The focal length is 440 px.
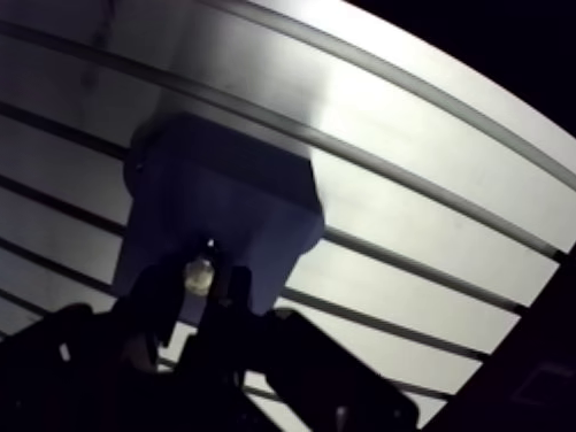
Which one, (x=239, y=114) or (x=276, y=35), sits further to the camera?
(x=239, y=114)

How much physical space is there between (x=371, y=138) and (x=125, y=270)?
144mm

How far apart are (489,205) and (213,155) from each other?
0.171 meters

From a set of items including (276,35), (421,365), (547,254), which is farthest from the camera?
(421,365)

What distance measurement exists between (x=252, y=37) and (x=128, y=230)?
114 mm

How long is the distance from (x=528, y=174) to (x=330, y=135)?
0.127 meters

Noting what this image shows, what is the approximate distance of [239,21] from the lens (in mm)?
208

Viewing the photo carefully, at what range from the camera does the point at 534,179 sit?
0.800 ft

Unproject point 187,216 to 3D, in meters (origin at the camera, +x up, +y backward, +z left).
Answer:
(0.000, -0.173, 0.040)

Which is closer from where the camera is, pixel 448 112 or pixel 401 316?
pixel 448 112

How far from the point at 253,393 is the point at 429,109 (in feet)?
0.800

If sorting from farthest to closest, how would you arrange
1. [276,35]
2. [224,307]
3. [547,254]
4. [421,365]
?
[421,365] → [547,254] → [276,35] → [224,307]

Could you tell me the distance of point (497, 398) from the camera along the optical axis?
5.706 ft

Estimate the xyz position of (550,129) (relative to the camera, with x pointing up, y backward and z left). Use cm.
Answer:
(5.3, -22.9, -15.9)

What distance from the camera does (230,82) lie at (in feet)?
0.728

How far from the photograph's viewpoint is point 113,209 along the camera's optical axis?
25.6 cm

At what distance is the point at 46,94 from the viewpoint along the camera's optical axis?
0.731 ft

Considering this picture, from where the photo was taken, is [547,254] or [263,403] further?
[263,403]

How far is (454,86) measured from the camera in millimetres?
221

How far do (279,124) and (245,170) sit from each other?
66 mm

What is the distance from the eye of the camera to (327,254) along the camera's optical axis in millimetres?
268

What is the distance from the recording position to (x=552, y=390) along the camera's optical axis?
5.686 ft

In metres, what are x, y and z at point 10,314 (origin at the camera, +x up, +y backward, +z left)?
(-0.078, -0.299, 0.224)
